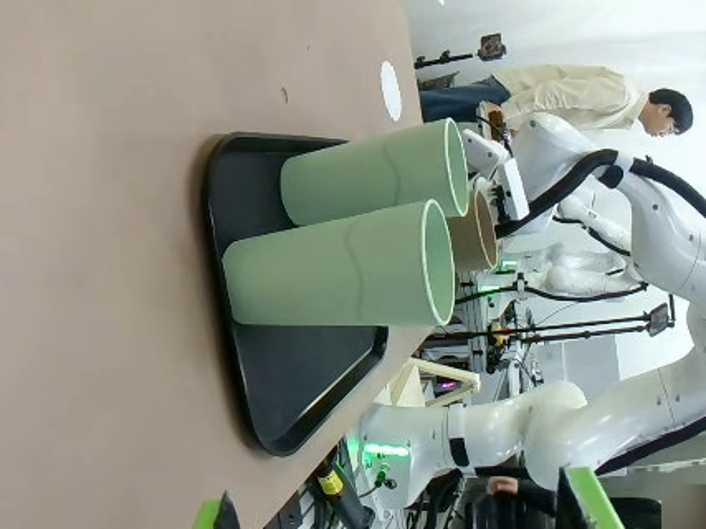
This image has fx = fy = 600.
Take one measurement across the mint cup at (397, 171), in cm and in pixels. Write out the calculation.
Actual span ≈ 15.8 cm
Opposite edges: (282, 178), (465, 167)
Span in the image = √((465 - 282)² + (178 - 167)²) = 183 px
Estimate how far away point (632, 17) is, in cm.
349.6
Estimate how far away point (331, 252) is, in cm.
37.9
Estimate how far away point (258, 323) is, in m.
0.43
